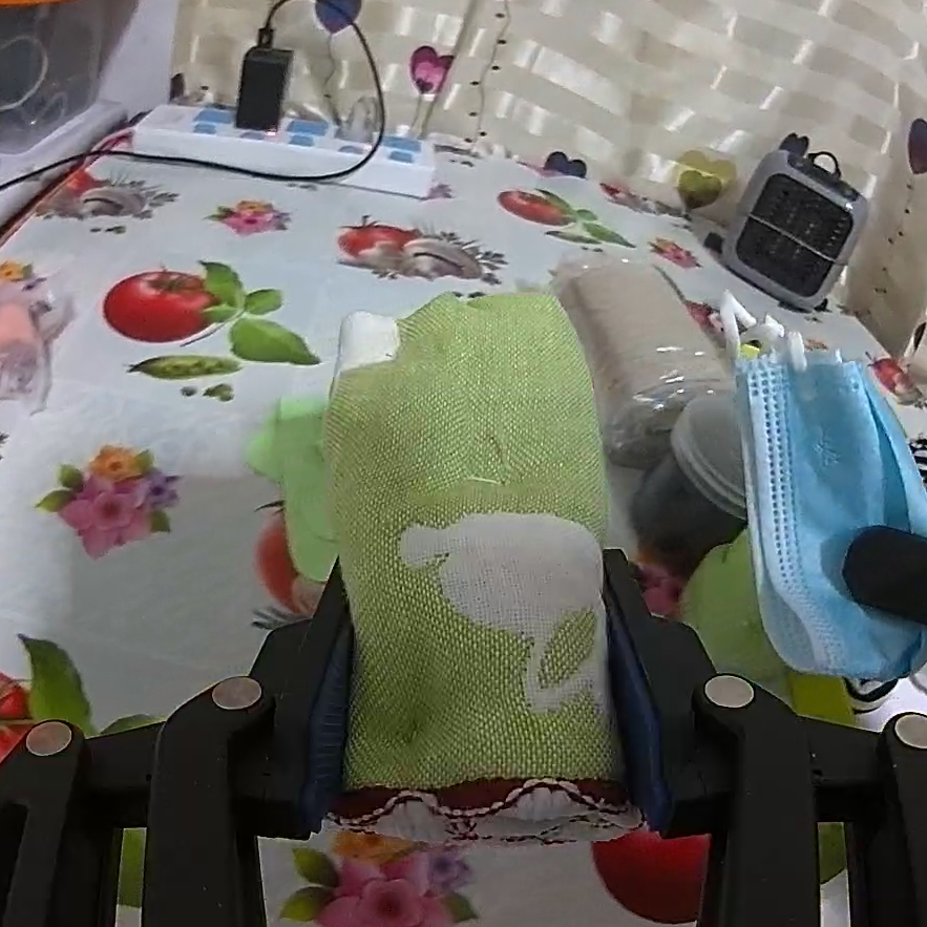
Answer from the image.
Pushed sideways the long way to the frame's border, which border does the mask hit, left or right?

Left

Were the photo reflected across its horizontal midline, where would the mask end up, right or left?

Right

